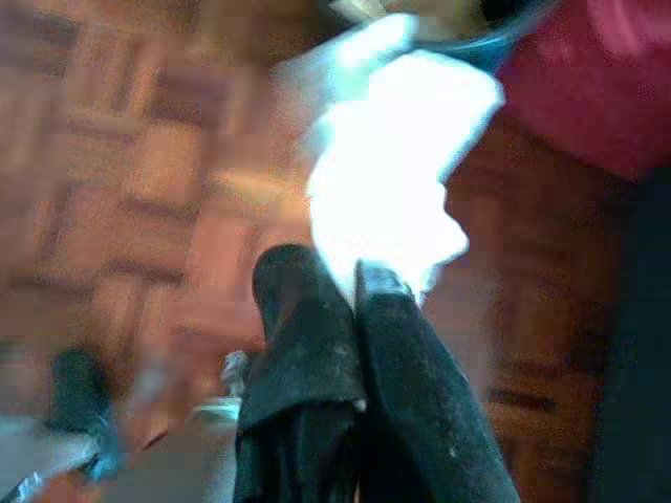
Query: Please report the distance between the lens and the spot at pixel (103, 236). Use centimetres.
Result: 64.1
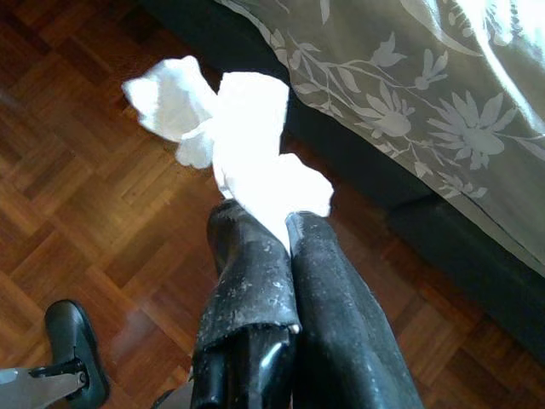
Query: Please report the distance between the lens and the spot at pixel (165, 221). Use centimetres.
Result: 69.2
